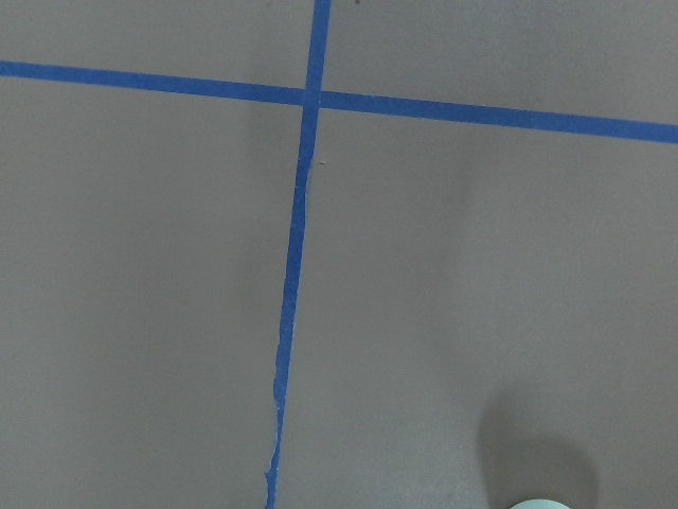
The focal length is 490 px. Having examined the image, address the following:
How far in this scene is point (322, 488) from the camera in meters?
0.339

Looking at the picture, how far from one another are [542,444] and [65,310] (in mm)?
340

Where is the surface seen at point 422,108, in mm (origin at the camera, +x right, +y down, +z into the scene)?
(49, -86, 291)

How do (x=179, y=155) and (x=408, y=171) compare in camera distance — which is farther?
(x=179, y=155)

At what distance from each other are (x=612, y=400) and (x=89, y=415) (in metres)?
0.361

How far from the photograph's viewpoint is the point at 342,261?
0.313 meters

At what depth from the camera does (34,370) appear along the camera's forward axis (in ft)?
1.201

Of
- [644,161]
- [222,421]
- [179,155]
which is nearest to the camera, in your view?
[644,161]

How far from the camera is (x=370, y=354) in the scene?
319 mm

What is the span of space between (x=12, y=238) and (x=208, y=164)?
162 millimetres

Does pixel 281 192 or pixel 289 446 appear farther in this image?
pixel 289 446

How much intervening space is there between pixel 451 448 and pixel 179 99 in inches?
11.32

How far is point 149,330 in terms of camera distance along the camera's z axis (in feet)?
1.130

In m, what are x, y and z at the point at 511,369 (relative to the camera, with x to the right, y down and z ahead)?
(0.107, 0.073, 0.305)

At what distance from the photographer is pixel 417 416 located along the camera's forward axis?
1.049ft

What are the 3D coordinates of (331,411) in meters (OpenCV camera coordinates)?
(-0.006, 0.107, 0.330)

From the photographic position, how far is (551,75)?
0.907 feet

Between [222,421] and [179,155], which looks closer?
[179,155]

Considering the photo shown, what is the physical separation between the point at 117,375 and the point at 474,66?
12.54 inches

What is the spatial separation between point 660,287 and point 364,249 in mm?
174

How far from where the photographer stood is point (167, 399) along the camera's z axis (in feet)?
1.149

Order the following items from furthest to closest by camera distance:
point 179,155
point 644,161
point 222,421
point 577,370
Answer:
point 222,421, point 179,155, point 577,370, point 644,161

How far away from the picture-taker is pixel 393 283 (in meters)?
0.310
